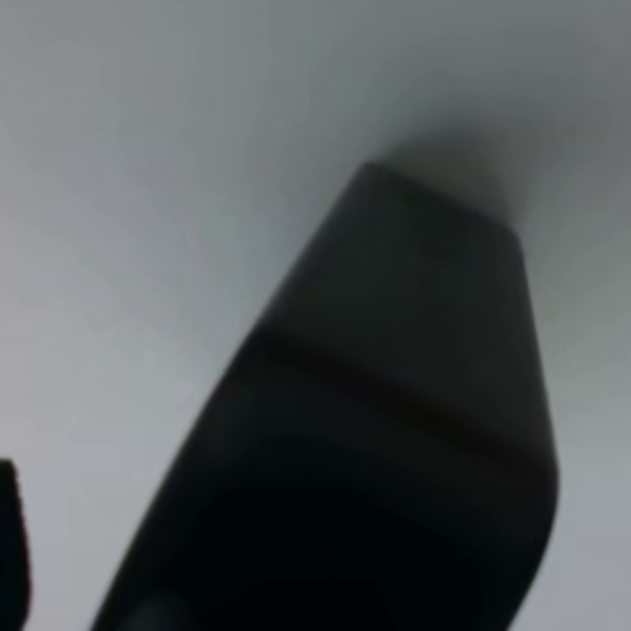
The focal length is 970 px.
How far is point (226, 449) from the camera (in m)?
0.090
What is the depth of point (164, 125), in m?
0.187
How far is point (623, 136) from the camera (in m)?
0.182
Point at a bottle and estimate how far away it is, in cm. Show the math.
Position in the image: (393, 391)
Endpoints: (218, 385), (542, 553)
Apparent size = sqrt((542 - 218)^2 + (553 - 385)^2) = 365 px
Actual size: about 3.4 cm
Depth = focal length * actual size / apparent size = 970 * 3.4 / 365 = 9.0 cm
